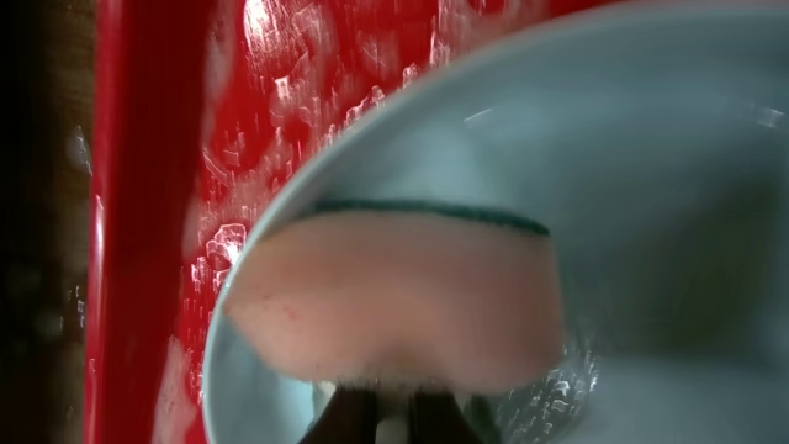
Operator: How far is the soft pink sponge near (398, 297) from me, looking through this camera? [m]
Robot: Looks like 0.080 m.
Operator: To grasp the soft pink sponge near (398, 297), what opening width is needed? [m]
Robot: roughly 0.033 m
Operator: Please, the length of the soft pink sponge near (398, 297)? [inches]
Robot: 2.9 in, roughly.
